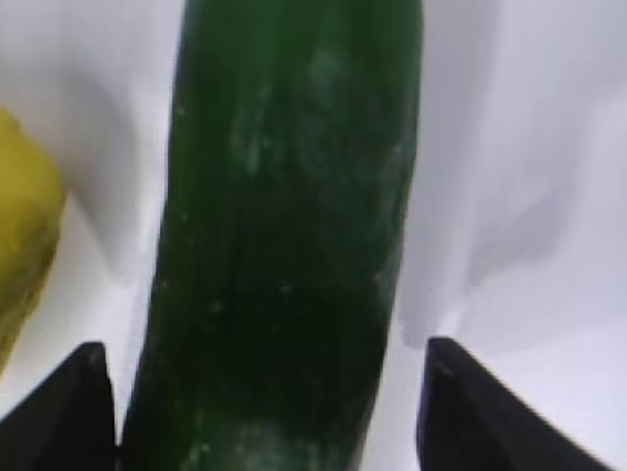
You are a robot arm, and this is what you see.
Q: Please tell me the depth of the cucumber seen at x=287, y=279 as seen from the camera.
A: Estimated at 3.9 inches.
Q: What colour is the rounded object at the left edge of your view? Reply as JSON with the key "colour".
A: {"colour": "yellow"}
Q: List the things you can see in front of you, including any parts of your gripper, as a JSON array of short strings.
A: ["long dark green object like a cucumber", "rounded object at the left edge", "two dark gripper fingers", "pale surface"]
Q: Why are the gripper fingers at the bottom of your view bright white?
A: They aren't white; they're black.
